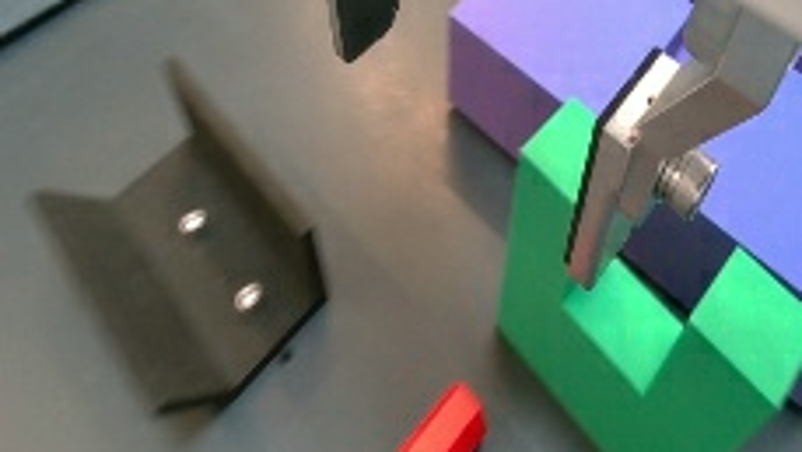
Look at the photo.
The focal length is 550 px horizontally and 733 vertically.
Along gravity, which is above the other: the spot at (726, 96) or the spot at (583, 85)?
The spot at (726, 96)

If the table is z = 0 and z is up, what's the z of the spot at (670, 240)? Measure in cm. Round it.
3 cm

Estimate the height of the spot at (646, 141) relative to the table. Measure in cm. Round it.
17 cm

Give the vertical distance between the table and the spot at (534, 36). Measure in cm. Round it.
5 cm

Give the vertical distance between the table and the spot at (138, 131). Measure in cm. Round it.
0 cm

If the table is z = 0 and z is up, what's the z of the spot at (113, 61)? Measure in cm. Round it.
0 cm

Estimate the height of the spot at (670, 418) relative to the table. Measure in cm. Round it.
6 cm

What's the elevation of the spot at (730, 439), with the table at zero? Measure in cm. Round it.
7 cm

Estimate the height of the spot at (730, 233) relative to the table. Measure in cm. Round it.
5 cm

